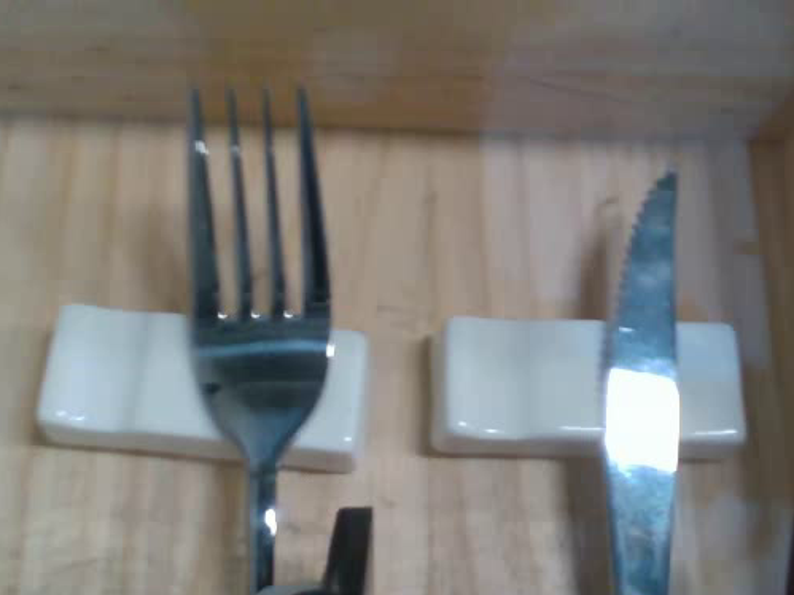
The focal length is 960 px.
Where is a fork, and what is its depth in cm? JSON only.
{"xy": [260, 318], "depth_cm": 22.4}
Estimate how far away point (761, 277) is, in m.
0.260
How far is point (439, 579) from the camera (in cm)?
23.2
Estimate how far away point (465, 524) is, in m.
0.236
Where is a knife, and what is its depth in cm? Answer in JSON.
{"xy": [642, 416], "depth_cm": 22.9}
